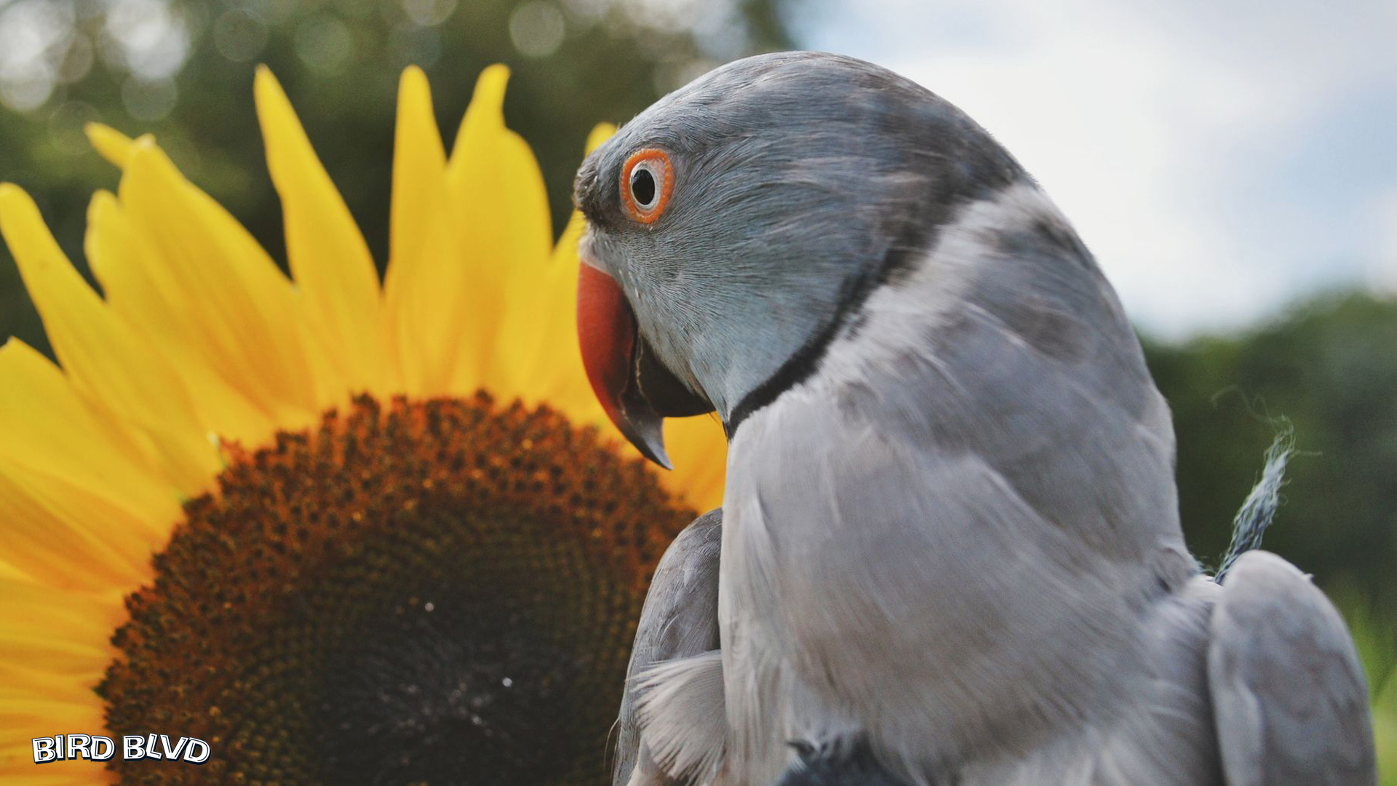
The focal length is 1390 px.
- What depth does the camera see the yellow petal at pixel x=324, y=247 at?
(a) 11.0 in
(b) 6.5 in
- a
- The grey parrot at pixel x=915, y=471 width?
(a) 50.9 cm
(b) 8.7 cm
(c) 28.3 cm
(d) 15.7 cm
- b
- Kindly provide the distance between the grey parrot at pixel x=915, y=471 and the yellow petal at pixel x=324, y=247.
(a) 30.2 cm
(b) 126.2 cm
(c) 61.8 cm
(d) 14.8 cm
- d
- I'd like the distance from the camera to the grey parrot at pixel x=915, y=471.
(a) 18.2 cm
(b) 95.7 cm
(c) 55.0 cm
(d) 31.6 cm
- a
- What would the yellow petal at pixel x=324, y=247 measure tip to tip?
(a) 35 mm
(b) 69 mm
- b
